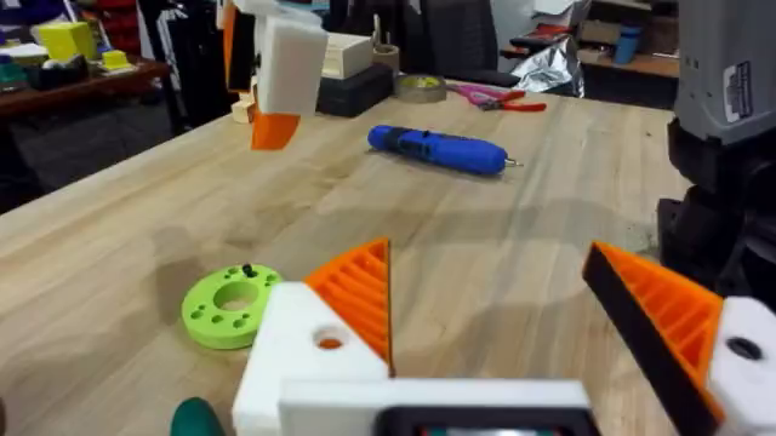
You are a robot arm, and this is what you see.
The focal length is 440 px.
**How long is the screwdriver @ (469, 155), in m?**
0.223m

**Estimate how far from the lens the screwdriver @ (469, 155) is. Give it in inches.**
23.2in

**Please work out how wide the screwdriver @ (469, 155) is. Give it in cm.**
4.3cm

